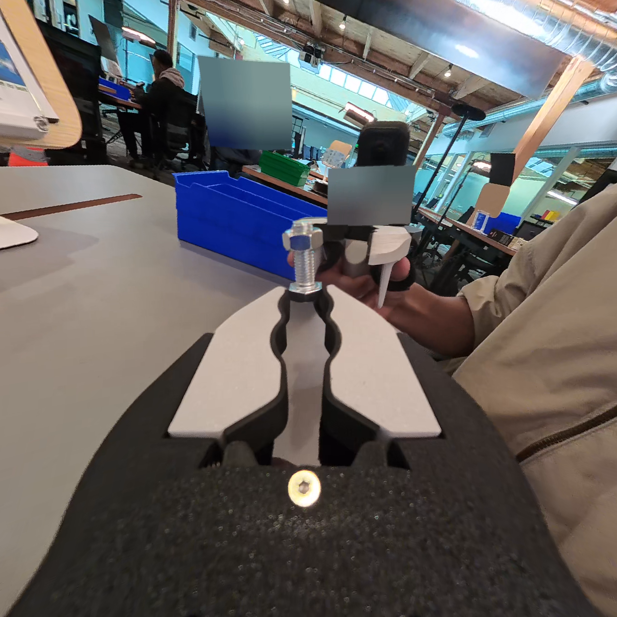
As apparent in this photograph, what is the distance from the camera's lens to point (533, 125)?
3.174 metres

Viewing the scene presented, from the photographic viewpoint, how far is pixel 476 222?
7.709ft

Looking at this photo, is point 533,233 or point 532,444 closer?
point 532,444

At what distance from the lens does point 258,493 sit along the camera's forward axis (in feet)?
0.158

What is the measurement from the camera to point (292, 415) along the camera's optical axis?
23.3 cm

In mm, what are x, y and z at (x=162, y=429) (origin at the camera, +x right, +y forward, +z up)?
(-36, 63, -29)

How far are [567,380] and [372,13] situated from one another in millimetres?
4582

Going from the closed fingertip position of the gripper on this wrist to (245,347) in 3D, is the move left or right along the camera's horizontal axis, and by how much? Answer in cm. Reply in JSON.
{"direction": "left", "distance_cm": 2.0}

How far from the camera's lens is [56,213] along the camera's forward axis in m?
0.382

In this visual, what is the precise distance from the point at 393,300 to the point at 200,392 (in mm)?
288

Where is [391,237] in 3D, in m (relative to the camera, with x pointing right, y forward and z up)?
(0.053, 0.165, 0.045)

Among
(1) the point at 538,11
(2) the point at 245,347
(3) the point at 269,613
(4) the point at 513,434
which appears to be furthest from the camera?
(1) the point at 538,11

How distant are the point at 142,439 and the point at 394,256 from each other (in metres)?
0.152

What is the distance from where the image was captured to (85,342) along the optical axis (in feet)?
0.736

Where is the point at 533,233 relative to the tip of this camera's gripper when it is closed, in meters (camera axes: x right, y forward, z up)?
(2.218, 2.410, 0.727)

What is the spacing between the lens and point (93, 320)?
246 millimetres

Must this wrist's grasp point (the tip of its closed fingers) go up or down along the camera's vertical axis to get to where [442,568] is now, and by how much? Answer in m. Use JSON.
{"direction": "down", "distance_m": 0.050}

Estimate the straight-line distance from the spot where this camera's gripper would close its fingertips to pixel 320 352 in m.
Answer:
0.191

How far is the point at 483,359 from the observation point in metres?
0.351

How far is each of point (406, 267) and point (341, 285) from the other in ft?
0.203

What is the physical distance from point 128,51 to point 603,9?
6590 millimetres

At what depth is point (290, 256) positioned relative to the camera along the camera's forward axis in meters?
0.242

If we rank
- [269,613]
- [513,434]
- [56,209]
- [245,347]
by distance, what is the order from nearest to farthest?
[269,613], [245,347], [513,434], [56,209]

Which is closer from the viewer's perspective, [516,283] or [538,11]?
[516,283]

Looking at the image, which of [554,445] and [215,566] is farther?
[554,445]

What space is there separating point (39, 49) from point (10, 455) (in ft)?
1.318

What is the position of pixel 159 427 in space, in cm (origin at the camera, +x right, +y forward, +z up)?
(-3.6, 6.3, -2.9)
